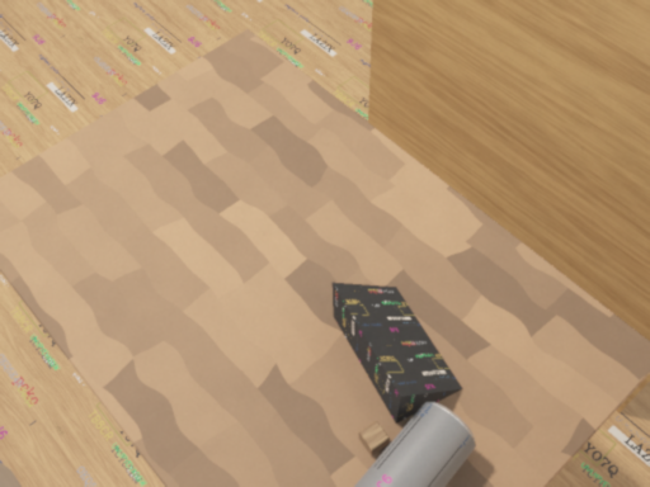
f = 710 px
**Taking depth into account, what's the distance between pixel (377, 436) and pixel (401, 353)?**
90 mm.

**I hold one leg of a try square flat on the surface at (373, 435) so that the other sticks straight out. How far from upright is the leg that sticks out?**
1 deg.

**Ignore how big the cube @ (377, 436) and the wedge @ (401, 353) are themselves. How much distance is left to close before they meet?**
20 mm.

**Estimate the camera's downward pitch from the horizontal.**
57 deg.

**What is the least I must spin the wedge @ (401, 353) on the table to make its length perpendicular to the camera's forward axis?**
63 deg.

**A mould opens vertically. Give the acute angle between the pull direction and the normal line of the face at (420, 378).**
44 deg.

